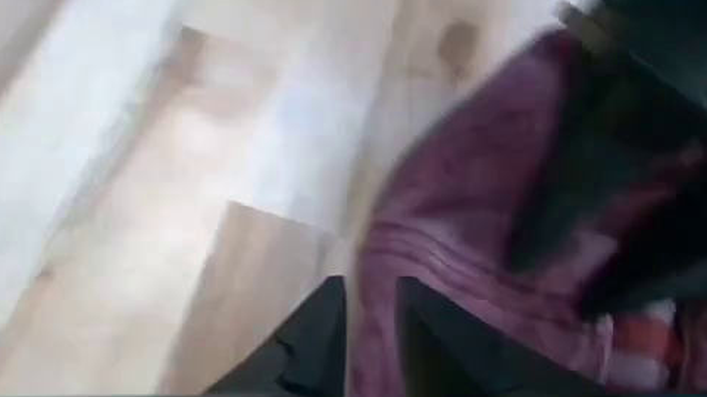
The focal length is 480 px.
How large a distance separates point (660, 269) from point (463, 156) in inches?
2.68

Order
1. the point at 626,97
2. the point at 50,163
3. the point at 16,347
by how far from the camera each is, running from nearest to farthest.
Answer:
the point at 626,97, the point at 16,347, the point at 50,163

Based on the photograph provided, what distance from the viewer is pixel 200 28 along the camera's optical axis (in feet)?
0.621

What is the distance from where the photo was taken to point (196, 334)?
0.491 feet

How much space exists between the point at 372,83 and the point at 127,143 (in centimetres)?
9.8

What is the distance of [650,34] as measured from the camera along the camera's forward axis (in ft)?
0.351

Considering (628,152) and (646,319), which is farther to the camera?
(646,319)

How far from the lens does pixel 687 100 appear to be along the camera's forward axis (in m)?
0.107

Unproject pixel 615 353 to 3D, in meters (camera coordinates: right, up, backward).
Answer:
(0.092, -0.055, -0.169)

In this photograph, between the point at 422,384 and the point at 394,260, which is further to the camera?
the point at 394,260

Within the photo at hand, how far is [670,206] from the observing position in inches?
5.97

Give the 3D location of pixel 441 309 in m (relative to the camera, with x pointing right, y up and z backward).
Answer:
(0.016, -0.020, -0.085)

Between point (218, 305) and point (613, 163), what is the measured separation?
124 millimetres

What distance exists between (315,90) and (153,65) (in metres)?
0.063

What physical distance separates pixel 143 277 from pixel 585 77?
14.3cm

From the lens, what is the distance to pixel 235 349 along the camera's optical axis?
0.151 m

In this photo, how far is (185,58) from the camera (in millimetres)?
183

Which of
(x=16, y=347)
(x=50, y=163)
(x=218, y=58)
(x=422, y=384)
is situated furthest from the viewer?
(x=218, y=58)

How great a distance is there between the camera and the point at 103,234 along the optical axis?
0.505 ft

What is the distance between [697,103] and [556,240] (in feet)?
0.166

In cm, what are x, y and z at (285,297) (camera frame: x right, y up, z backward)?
(-2.3, -3.4, -16.0)

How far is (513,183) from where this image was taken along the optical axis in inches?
6.46

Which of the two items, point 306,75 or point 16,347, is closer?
point 16,347
